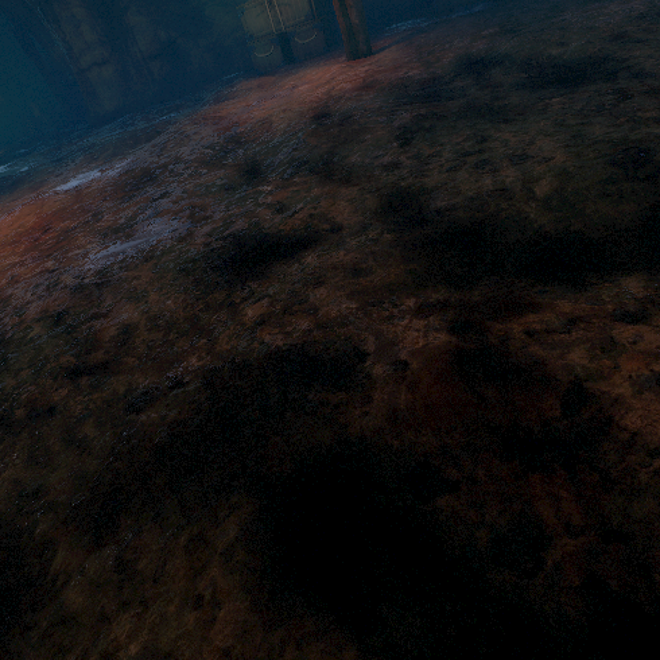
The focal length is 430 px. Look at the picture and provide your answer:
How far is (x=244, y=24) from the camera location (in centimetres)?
1158

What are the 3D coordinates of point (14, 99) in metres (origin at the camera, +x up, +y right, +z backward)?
(11.03, -15.04, -19.50)

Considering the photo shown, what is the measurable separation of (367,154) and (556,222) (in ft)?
8.00

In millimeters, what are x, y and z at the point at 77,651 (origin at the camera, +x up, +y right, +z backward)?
(-1068, -846, -1435)

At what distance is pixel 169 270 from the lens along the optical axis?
3.65m

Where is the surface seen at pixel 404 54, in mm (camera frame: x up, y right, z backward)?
(5311, 1421, -8185)

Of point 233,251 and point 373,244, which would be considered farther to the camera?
point 233,251

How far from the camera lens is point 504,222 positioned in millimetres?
2813

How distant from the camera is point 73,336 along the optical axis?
316 centimetres

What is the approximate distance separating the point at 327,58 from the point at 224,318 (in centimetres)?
1058

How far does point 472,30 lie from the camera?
8.00 meters

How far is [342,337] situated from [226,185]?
362cm

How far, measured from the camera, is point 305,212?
3870mm

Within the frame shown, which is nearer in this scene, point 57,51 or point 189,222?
point 189,222

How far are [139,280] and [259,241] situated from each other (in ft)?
3.54

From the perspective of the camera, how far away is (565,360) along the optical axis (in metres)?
1.69

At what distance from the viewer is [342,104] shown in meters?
6.70

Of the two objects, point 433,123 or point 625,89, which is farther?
point 433,123

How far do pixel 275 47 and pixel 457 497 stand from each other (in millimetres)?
13513

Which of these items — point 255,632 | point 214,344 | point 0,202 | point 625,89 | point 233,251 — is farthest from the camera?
point 0,202

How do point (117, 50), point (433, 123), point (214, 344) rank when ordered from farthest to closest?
point (117, 50) → point (433, 123) → point (214, 344)

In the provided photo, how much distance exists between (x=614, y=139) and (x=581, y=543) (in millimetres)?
3004

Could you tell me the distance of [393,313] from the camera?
2397 millimetres
